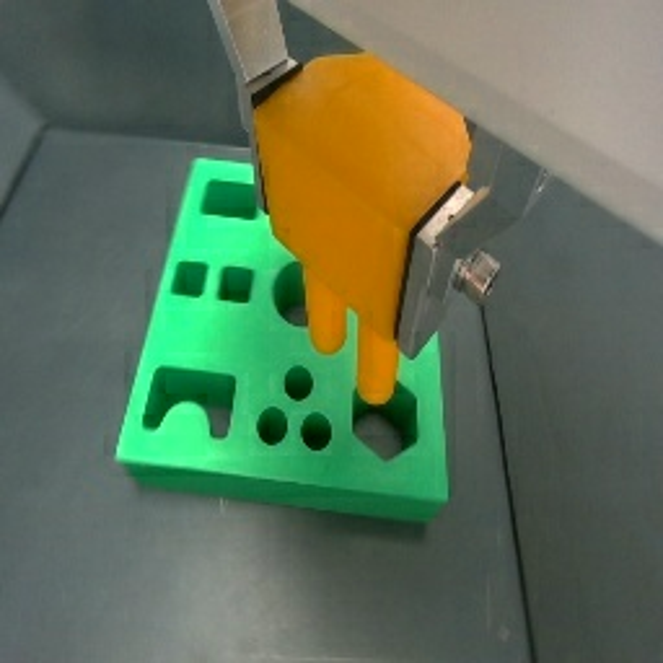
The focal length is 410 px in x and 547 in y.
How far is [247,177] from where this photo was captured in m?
0.386

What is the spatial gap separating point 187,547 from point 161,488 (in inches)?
1.63

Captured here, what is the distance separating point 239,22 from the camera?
0.446ft

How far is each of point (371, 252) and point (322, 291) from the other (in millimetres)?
60

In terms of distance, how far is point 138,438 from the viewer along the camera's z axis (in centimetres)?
27.8

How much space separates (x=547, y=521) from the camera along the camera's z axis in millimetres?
299

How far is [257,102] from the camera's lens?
0.482 feet

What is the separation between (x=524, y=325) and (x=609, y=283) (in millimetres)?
68

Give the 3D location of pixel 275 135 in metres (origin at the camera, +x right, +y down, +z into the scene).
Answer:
(-0.017, -0.052, 0.142)

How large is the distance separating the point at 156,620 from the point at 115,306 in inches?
8.30

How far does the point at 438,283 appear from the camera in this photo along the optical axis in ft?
0.397

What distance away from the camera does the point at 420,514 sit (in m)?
0.299

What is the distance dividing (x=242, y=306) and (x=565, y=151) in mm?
285

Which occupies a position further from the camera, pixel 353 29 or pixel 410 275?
pixel 410 275

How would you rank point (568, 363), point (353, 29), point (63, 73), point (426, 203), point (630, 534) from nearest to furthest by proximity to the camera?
point (353, 29) → point (426, 203) → point (630, 534) → point (568, 363) → point (63, 73)

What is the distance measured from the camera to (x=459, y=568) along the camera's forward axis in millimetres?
305

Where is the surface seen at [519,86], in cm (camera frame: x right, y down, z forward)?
(3.1, -2.9, 6.3)

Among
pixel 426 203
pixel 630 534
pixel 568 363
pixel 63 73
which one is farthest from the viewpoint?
pixel 63 73

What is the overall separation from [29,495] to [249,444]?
17.8 cm

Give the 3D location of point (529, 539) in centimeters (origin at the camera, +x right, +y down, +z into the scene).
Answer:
(15.7, 11.9, 30.5)

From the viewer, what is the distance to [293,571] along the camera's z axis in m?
0.297

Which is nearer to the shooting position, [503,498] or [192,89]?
[503,498]

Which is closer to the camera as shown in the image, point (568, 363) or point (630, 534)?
point (630, 534)
